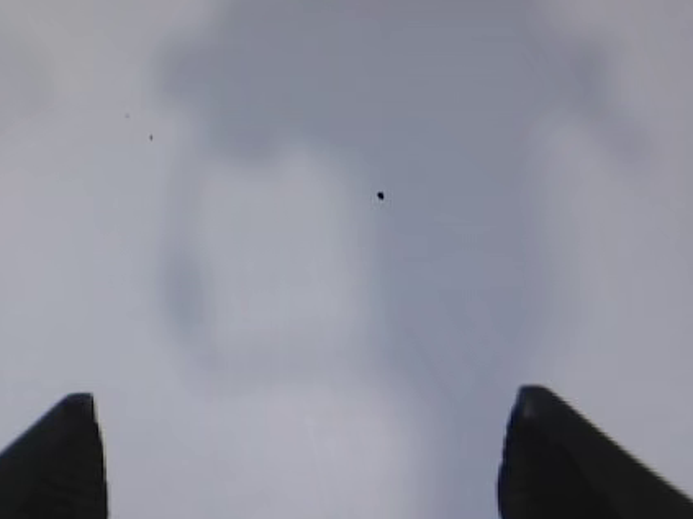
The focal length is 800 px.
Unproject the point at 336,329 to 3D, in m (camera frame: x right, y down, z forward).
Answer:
(-0.004, 0.028, 0.322)

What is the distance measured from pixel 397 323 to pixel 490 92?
0.319ft

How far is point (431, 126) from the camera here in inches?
12.41

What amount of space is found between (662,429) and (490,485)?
0.07 m

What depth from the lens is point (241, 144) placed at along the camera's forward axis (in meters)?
0.32

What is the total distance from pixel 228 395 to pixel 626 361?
15.8 centimetres

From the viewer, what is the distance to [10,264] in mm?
320

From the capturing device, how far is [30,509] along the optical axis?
0.293 feet

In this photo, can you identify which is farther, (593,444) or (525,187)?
(525,187)

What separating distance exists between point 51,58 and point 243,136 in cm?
8.2

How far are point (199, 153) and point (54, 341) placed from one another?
9.7 centimetres

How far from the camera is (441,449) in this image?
32.6 centimetres

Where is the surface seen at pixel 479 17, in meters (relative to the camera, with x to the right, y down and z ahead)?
(0.051, -0.093, 0.312)

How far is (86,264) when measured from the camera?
32.0cm

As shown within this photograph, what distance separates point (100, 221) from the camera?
0.32m

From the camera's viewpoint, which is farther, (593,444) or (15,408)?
(15,408)

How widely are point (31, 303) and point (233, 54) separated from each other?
129 millimetres

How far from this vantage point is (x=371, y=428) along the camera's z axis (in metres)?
0.33

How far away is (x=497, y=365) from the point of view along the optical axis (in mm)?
323

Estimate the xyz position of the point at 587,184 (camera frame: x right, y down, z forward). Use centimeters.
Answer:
(9.3, -2.9, 31.7)

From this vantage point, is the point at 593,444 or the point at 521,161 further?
the point at 521,161
